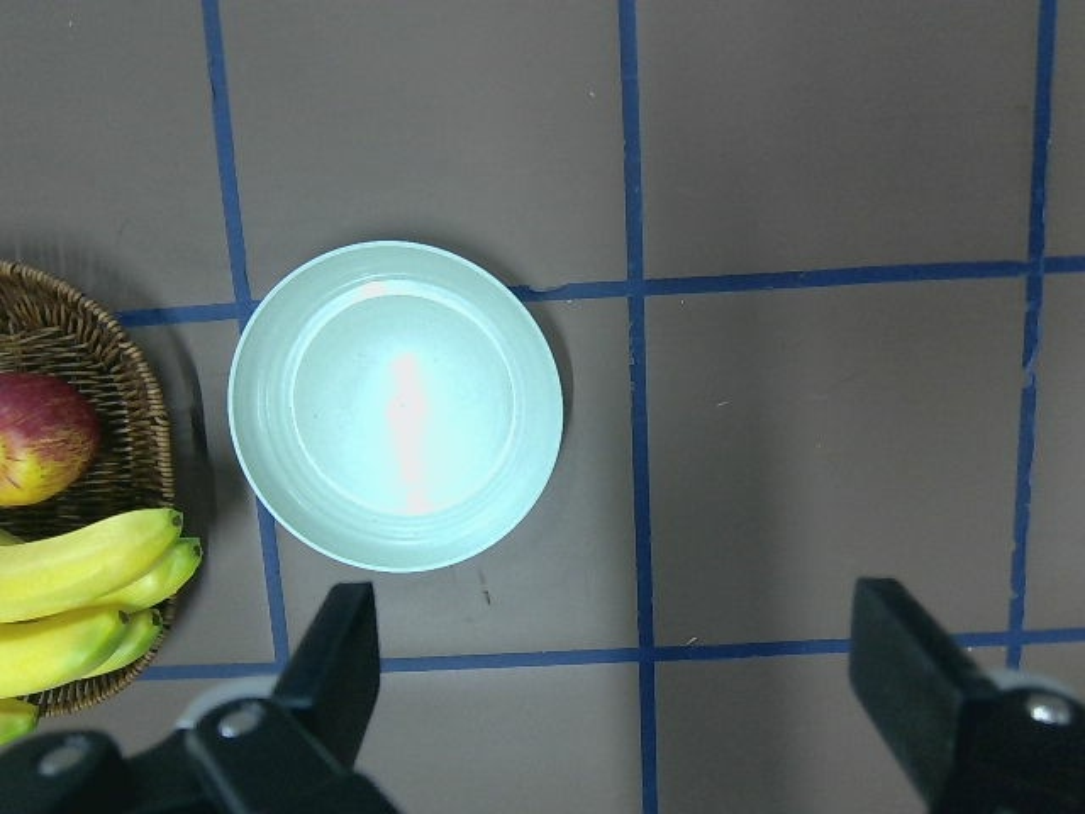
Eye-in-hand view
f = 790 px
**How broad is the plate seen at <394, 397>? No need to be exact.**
197mm wide.

